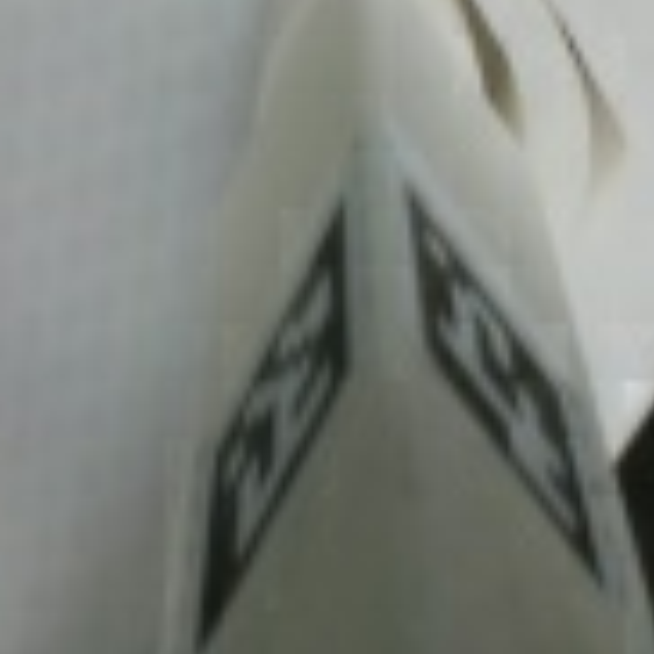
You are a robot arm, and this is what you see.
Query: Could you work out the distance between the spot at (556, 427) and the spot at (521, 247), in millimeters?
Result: 16 millimeters
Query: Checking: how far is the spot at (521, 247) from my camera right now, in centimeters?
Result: 11.8 centimeters
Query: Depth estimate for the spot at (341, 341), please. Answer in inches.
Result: 3.8 inches
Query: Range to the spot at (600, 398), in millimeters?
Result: 170 millimeters
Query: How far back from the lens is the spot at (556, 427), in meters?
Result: 0.105 meters
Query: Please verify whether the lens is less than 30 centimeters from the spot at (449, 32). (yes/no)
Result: yes
